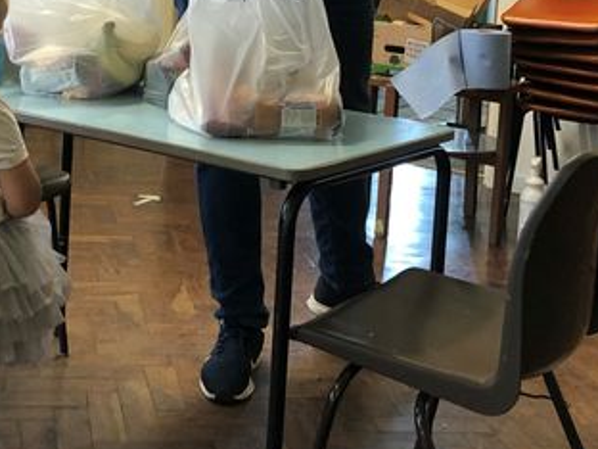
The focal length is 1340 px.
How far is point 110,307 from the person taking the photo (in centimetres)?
338

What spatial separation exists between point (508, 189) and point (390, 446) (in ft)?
6.10

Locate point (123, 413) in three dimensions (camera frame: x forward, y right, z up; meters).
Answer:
(2.72, -0.36, -0.39)

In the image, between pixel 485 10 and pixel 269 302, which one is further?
pixel 485 10

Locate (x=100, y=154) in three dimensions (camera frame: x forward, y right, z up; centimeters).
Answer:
(531, -79, 28)

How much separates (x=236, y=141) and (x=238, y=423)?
2.75ft

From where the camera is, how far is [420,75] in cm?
312

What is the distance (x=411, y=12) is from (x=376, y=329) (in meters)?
2.74

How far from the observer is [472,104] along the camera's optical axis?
441cm

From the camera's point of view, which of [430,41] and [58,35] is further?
[430,41]

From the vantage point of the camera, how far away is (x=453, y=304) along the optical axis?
7.10 feet

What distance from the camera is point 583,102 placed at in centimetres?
416

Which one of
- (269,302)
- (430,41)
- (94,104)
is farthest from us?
(430,41)

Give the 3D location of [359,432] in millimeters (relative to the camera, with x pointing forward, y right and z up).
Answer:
(2743, 120, -420)

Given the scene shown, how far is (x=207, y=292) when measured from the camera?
356cm

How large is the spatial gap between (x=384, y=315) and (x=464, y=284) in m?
0.23

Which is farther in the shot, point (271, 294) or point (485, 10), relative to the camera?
point (485, 10)

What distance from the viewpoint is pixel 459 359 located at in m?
1.92

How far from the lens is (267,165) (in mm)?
1898

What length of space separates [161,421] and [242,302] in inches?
12.3

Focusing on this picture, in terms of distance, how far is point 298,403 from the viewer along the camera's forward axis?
2.88 metres

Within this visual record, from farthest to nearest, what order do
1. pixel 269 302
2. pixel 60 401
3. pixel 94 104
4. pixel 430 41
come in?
1. pixel 430 41
2. pixel 269 302
3. pixel 60 401
4. pixel 94 104

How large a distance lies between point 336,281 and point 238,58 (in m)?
0.96
